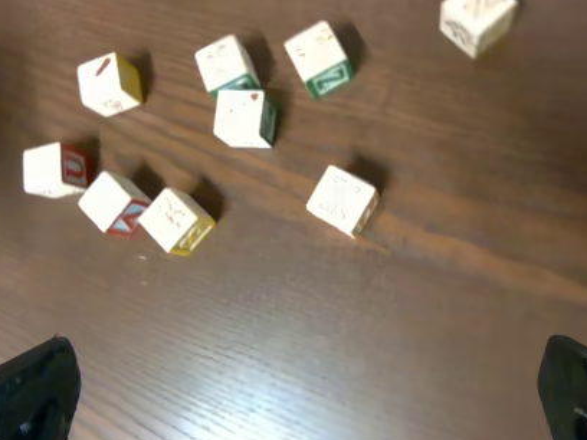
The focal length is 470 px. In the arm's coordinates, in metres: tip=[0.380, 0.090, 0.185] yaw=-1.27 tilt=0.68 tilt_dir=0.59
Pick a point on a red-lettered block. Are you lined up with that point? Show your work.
Red-lettered block: pixel (114, 202)
Where the gripper would land if it went straight down: (375, 338)
Error right in the picture ≈ -0.161 m
Error up in the picture ≈ 0.083 m
Picture right, in the arm's axes = (cos(yaw), sin(yaw)) = (cos(-1.27), sin(-1.27)) = (0.296, -0.955)
Picture up, in the arm's axes = (-sin(yaw), cos(yaw)) = (0.955, 0.296)
Move = error right × picture right + error up × picture up = -0.161 × (0.296, -0.955) + 0.083 × (0.955, 0.296) = (0.032, 0.178) m
Target = tip + move = (0.380, 0.090) + (0.032, 0.178) = (0.412, 0.268) m
Distance to move = √(0.032² + 0.178²) = 0.181 m
Lined up (within 0.02 m)? 0.181 ≥ 0.02, so no
